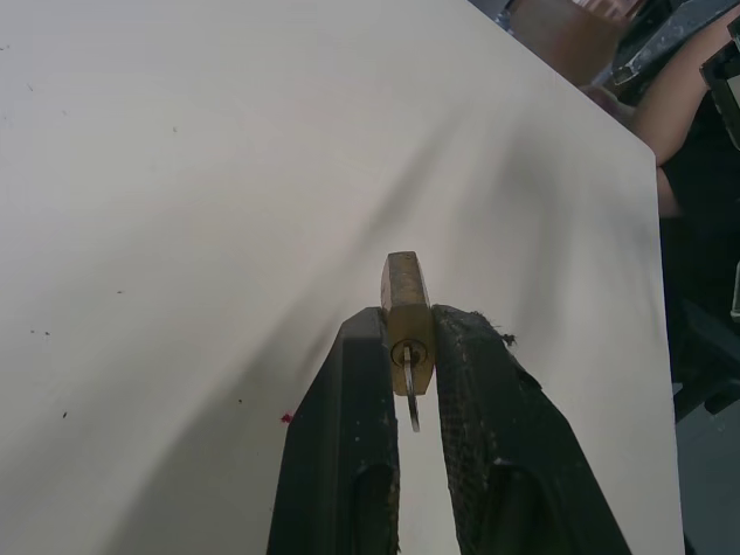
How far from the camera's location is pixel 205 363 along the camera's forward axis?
0.433 ft

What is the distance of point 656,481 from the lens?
204 millimetres

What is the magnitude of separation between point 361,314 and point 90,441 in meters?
0.073

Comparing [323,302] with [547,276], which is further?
[547,276]

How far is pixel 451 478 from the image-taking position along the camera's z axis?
0.259 feet

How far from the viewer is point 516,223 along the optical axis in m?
0.263

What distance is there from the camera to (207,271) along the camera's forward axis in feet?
0.489

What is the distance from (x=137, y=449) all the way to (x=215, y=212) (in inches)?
3.32

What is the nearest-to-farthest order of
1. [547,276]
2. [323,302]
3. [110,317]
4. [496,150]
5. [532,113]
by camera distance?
1. [110,317]
2. [323,302]
3. [547,276]
4. [496,150]
5. [532,113]

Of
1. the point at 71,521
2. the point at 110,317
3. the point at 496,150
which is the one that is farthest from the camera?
the point at 496,150

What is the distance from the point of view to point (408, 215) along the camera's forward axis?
0.220 meters

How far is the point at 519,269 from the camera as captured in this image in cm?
23.9

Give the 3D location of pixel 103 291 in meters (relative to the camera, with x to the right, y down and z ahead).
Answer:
(-0.074, 0.004, 0.127)

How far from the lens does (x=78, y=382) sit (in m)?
0.113

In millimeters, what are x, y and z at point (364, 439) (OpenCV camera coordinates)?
(-1, 22, 62)

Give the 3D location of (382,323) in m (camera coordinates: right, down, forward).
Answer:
(0.003, 0.009, 0.092)

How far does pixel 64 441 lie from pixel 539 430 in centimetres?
10.4

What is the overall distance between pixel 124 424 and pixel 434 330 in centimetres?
8.0

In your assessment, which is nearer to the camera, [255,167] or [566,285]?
[255,167]

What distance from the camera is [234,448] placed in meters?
0.122

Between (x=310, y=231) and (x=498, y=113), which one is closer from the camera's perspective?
(x=310, y=231)

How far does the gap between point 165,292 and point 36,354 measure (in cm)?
3.6

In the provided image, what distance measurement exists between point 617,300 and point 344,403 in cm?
25.5
